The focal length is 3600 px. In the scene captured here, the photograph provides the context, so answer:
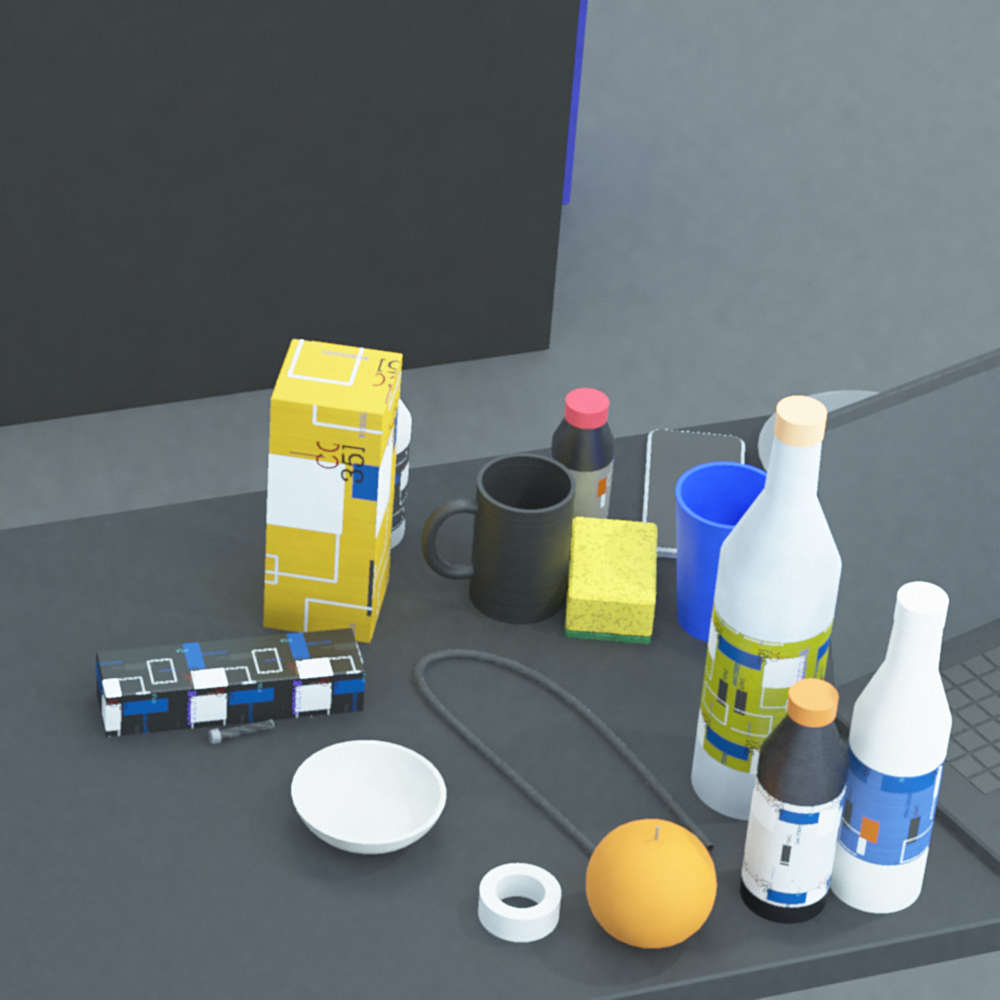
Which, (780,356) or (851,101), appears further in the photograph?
(851,101)

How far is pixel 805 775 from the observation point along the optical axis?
7.198 ft

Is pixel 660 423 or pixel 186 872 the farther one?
pixel 660 423

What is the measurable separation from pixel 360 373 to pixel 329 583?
0.500 ft

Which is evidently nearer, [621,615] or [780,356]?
[621,615]

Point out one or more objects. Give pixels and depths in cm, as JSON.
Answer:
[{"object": "bolt", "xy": [239, 731], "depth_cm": 236.8}, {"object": "sponge", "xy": [611, 580], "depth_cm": 247.1}]

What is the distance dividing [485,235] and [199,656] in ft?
6.346

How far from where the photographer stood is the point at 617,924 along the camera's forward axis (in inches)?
86.85

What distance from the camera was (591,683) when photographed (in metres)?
2.440

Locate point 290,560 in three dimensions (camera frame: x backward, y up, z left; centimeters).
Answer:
(-242.6, -4.1, 14.1)

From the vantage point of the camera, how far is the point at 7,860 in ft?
7.430

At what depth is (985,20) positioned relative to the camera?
5.131 metres

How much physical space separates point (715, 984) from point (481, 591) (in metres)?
0.378

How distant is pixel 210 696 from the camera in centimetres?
236.2

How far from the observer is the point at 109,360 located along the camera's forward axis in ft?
13.748

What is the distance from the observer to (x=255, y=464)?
13.698ft

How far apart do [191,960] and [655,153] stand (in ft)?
8.898

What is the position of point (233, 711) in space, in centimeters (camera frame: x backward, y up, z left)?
(-237.5, -13.9, 17.6)
